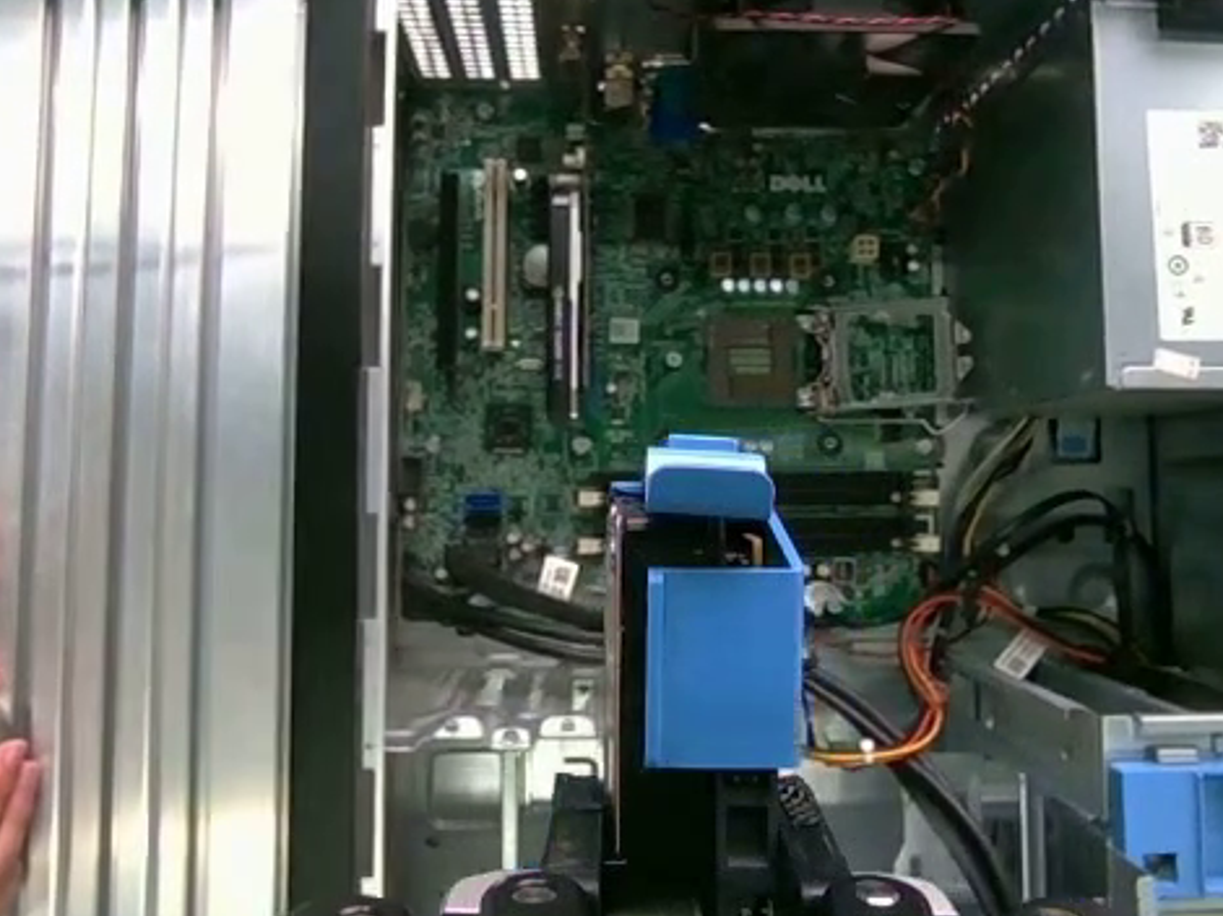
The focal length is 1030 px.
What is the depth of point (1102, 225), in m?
0.340
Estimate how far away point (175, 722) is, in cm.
46.6
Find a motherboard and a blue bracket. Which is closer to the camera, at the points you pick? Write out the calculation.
Motherboard: at (618, 282), depth ≈ 47.4 cm
Blue bracket: at (722, 646), depth ≈ 12.9 cm
Comparison: 12.9 < 47.4
Answer: blue bracket
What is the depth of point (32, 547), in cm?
47.1
